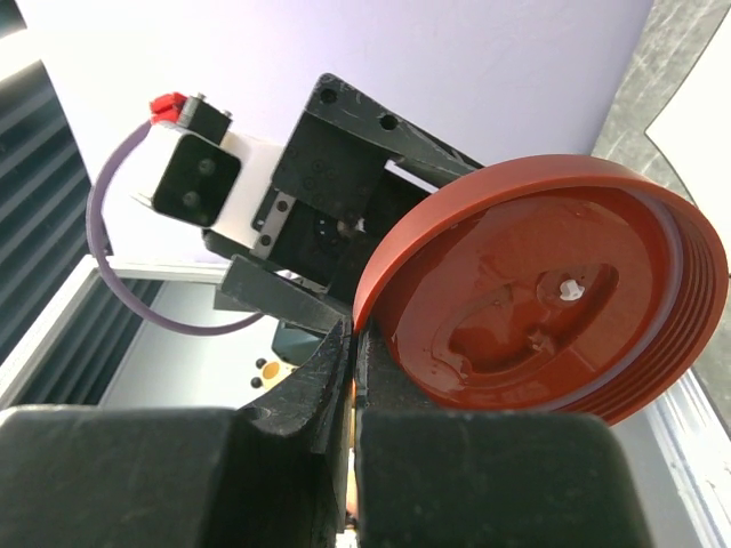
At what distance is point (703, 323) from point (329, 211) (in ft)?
0.541

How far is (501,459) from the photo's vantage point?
0.031 m

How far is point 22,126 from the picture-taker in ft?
6.963

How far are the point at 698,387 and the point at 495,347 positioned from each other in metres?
0.393

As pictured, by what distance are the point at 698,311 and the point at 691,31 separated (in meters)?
0.490

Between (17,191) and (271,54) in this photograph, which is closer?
(271,54)

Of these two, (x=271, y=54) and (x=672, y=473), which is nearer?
(x=672, y=473)

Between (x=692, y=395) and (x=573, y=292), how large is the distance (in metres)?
0.394

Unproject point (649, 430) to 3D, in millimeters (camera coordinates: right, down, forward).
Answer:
(309, 179, 498)

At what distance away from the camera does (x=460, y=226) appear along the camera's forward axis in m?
0.132

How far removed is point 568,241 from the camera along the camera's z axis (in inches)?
5.46

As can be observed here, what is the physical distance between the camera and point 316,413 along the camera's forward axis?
0.073m

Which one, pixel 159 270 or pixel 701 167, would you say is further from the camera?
pixel 159 270

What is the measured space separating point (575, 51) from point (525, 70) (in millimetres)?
68

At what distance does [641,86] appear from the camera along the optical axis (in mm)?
564

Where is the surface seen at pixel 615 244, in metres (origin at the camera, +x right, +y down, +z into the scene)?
(0.077, -0.008, 0.142)

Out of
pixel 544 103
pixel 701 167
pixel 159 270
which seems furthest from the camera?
pixel 159 270

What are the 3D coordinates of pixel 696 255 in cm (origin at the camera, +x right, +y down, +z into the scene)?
(9.8, -0.5, 13.5)

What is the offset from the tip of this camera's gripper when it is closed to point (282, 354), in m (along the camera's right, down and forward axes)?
(-0.571, 0.507, 2.689)

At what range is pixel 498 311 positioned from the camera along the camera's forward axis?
0.508ft

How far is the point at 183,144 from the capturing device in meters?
0.207

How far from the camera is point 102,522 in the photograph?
2.9 centimetres

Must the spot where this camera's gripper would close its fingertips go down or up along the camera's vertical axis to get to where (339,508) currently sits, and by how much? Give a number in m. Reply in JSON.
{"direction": "down", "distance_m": 0.019}

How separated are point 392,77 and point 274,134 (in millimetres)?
209

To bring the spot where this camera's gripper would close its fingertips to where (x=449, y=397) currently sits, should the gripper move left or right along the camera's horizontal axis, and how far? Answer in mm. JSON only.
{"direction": "right", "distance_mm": 34}

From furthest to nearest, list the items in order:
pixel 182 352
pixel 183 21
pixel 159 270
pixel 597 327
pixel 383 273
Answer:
pixel 182 352
pixel 159 270
pixel 183 21
pixel 597 327
pixel 383 273

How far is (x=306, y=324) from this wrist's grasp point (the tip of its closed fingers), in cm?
6.7
